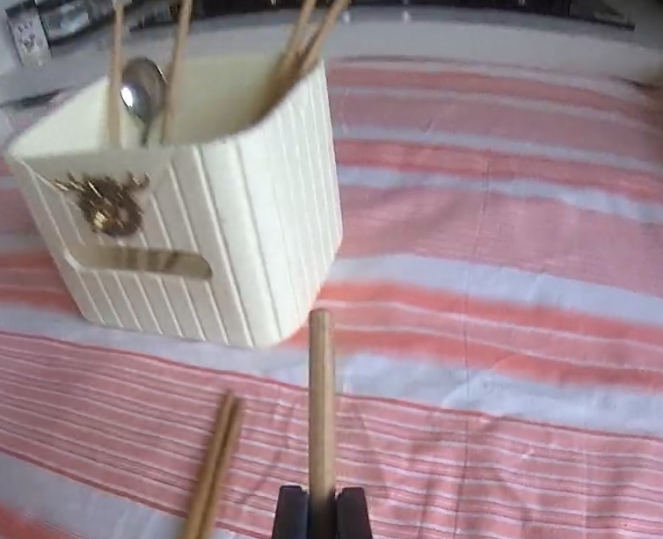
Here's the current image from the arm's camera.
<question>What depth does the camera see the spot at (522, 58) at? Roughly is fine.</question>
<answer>Maybe 59 centimeters.</answer>
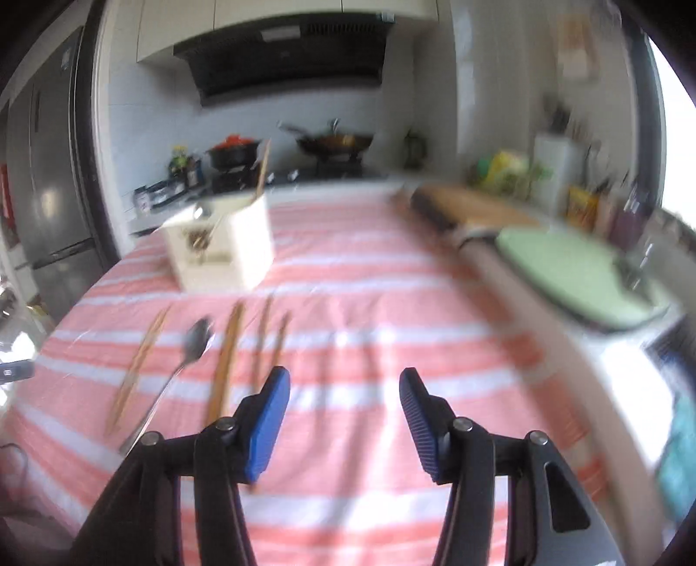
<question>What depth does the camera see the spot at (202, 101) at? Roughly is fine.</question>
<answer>Maybe 88 centimeters.</answer>
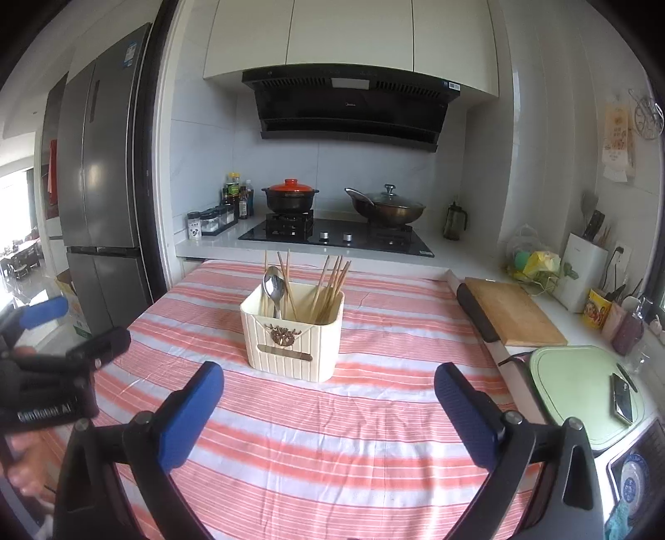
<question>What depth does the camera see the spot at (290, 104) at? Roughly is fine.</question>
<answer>Maybe 93 centimeters.</answer>
